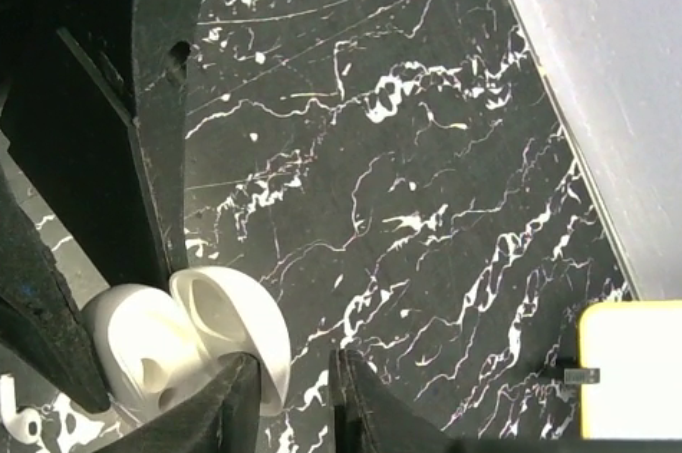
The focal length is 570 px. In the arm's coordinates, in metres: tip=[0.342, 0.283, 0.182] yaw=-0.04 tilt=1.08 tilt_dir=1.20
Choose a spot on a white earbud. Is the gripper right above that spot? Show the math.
White earbud: at (25, 426)
Where the gripper would land: (293, 359)
Offset right in the image ≈ -0.047 m
Offset up in the image ≈ -0.032 m
Image right, in the arm's axes = (cos(yaw), sin(yaw)) = (cos(-0.04), sin(-0.04)) = (0.999, -0.040)
Image up, in the arm's axes = (-sin(yaw), cos(yaw)) = (0.040, 0.999)
Move = offset right * image right + offset up * image up = -0.047 * (0.999, -0.040) + (-0.032) * (0.040, 0.999) = (-0.048, -0.030) m
Target = tip + move = (0.342, 0.283) + (-0.048, -0.030) = (0.294, 0.253) m
Distance to move = sqrt((-0.048)^2 + (-0.030)^2) = 0.057 m
Lined up (within 0.02 m)? 0.057 >= 0.02, so no
